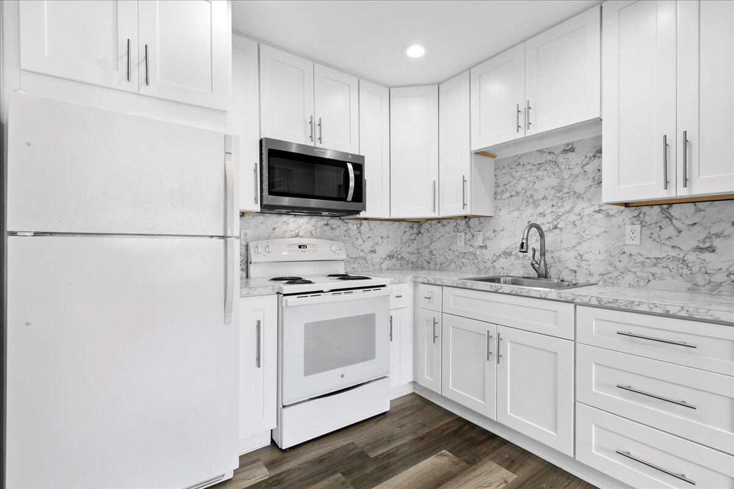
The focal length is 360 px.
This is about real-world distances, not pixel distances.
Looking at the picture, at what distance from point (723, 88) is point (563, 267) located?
3.84 ft

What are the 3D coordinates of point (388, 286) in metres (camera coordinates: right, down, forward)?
(0.14, 0.29, 2.42)

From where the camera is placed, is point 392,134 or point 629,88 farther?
point 392,134

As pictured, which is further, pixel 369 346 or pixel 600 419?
pixel 369 346

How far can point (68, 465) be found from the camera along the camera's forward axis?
1300 millimetres

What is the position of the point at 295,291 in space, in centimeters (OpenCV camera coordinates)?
(-40, 27, 199)

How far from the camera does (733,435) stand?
128 cm

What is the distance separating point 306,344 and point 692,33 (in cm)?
237

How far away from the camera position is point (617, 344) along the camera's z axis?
1.59 metres

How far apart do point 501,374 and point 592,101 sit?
5.20 feet

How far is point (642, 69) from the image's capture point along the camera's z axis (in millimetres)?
1711

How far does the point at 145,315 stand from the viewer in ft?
4.72

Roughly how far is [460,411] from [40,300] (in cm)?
230

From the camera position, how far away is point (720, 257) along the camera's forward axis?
173 centimetres

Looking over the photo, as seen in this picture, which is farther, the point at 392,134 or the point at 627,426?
the point at 392,134

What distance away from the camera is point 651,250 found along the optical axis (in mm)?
1938

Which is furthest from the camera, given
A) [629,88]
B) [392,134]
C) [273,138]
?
[392,134]

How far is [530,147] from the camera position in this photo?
247 cm

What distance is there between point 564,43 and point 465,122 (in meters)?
0.75

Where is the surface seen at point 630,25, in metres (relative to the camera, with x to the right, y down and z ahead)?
(1.29, -1.07, 1.75)

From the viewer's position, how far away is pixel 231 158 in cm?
166

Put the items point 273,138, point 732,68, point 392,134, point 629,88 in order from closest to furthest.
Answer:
point 732,68 → point 629,88 → point 273,138 → point 392,134

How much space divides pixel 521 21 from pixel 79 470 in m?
2.95
